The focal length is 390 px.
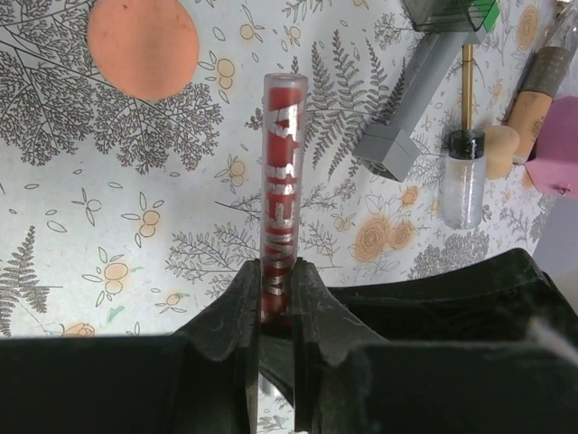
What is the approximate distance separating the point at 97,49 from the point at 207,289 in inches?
6.12

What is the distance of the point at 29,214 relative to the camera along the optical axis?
0.618ft

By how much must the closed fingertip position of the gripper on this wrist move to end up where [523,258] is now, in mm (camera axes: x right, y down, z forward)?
(99, -4, 9)

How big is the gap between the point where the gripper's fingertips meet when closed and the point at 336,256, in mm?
183

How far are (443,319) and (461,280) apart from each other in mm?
19

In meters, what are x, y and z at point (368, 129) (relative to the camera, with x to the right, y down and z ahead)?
(0.061, -0.067, 0.298)

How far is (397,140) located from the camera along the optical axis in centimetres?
27.8

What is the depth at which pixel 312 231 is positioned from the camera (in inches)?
11.84

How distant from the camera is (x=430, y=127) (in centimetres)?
34.4

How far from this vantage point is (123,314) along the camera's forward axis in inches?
9.16

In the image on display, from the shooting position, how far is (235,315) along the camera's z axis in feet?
0.292

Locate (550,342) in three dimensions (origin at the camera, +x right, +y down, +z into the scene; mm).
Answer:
(90, 43, 133)

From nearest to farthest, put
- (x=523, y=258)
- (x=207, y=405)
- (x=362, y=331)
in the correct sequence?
(x=207, y=405) → (x=362, y=331) → (x=523, y=258)

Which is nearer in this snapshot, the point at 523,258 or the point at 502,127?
the point at 523,258

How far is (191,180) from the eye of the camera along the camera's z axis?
23.2 centimetres

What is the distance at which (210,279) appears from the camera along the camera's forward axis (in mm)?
262

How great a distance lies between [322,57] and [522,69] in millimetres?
267

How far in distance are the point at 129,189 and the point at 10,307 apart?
8.5 cm

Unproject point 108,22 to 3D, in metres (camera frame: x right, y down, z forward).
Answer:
(-0.083, -0.090, 0.179)

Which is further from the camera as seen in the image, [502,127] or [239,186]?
[502,127]

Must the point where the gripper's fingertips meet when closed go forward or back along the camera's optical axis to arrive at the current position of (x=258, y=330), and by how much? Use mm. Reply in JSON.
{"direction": "back", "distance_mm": 69}

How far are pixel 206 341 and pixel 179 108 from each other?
170mm

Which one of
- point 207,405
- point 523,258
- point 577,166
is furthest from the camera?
point 577,166

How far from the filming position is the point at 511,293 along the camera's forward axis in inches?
5.88

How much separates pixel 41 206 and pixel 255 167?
12.2cm

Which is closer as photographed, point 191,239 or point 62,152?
point 62,152

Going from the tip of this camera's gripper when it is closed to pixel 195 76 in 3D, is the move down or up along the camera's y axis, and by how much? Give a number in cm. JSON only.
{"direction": "up", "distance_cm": 9.8}
